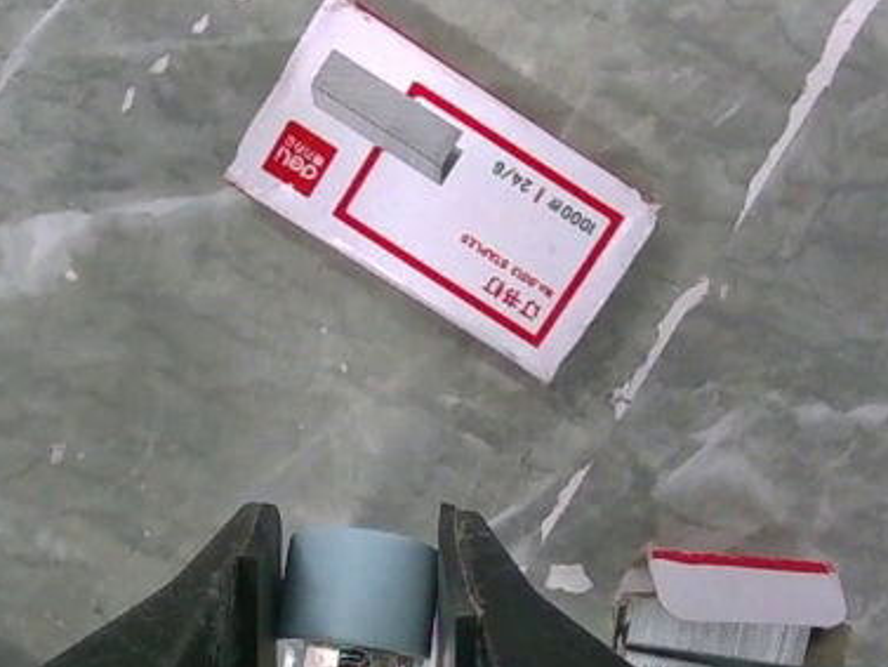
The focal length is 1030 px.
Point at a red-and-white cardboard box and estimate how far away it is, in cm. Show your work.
Pixel: (493, 222)
Edge pixels: (279, 84), (607, 296)
Size in pixels = √((607 - 279)² + (296 - 84)²) = 391 px
Actual size ≈ 6.7 cm
Depth = focal length · actual size / size in pixels = 1030 · 6.7 / 391 = 17.6 cm
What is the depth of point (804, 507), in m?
0.197
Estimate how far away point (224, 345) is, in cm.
20.0
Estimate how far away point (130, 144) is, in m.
0.194
